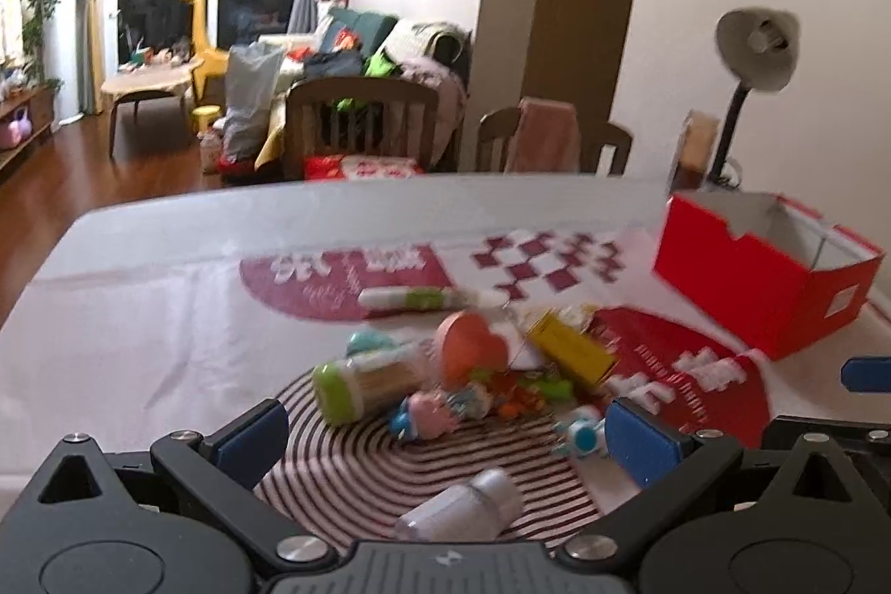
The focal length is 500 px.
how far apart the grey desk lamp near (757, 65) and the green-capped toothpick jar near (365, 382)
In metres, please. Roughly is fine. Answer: 0.73m.
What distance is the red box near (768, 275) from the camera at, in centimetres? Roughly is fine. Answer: 42cm.
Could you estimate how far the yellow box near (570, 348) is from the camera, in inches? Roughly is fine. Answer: 15in.
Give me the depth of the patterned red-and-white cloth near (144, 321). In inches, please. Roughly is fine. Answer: 15in.
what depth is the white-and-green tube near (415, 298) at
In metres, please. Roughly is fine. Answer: 0.45m.
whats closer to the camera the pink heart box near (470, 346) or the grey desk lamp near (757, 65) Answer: The pink heart box.
